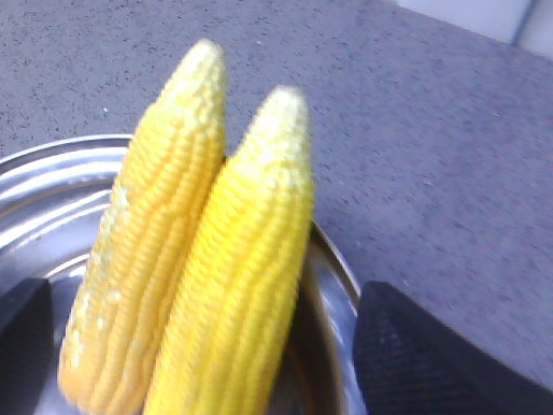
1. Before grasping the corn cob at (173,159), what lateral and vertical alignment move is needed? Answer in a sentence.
For a straight-on approach to the corn cob at (173,159), shift the end effector 1.3 cm to the left and 0.5 cm up.
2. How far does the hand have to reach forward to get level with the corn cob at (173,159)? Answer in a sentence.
Ignoring sideways offset, the corn cob at (173,159) is ahead of the fingertips along the approach axis by 9.8 cm.
